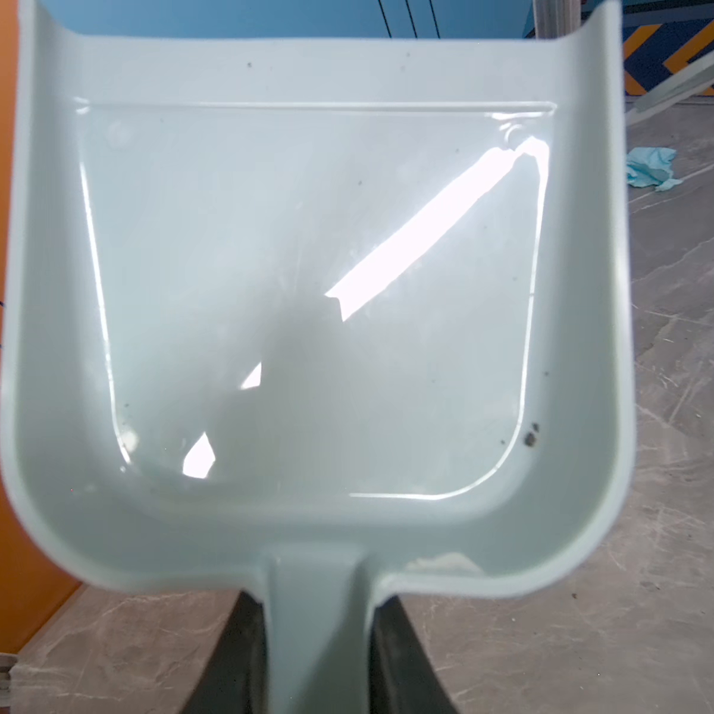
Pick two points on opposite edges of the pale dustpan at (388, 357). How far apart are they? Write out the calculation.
Actual size ~ 13.0 cm
Opposite edges: (1, 356), (632, 359)
Apparent size = sqrt((632 - 1)**2 + (359 - 356)**2) = 631 px
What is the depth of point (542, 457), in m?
0.096
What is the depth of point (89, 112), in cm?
9.8
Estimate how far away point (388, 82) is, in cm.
9.7
